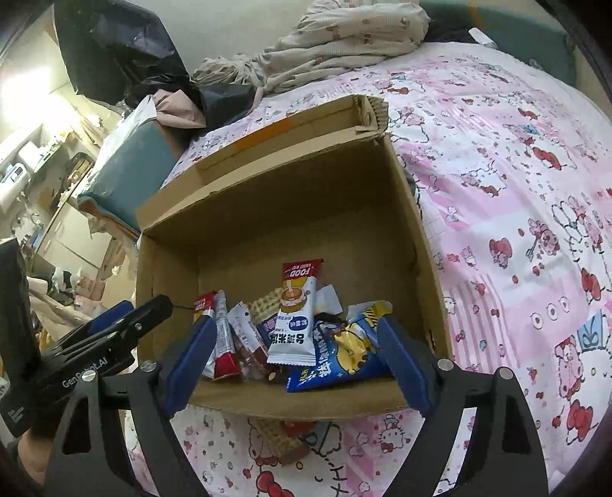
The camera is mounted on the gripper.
<question>Could you estimate how far the point at (x=118, y=110) is from the camera?
1: 183 millimetres
2: 772 millimetres
3: 375 millimetres</question>
<answer>2</answer>
<question>Taking 420 millimetres as the threshold, is the point at (x=290, y=448) beyond it from the camera?
1: No
2: Yes</question>
<answer>1</answer>
<question>Give the depth of the point at (x=291, y=329) relative to the camera.
1: 197 millimetres
2: 98 millimetres</question>
<answer>1</answer>
